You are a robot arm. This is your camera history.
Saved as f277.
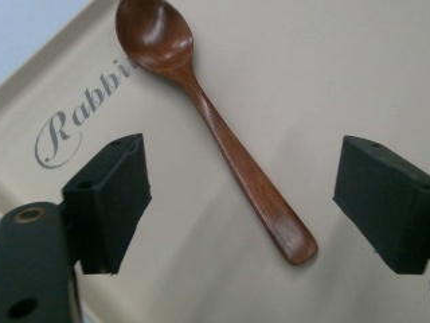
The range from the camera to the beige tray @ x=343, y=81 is 15.7cm.
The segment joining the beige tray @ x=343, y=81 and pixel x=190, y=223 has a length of 11.2cm.
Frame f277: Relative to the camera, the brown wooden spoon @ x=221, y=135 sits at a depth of 15.3cm.
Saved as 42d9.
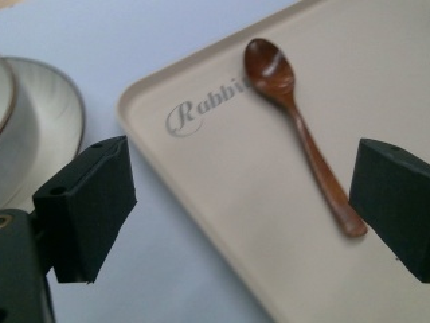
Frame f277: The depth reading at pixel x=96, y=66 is 19.0cm.
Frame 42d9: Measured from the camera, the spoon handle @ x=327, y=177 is 20.0cm away.
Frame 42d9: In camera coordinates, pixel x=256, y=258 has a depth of 17.4cm.
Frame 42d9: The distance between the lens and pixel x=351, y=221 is 18.1cm.
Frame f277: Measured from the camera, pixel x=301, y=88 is 15.9cm away.
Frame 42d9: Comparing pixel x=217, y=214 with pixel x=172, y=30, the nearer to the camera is pixel x=217, y=214.
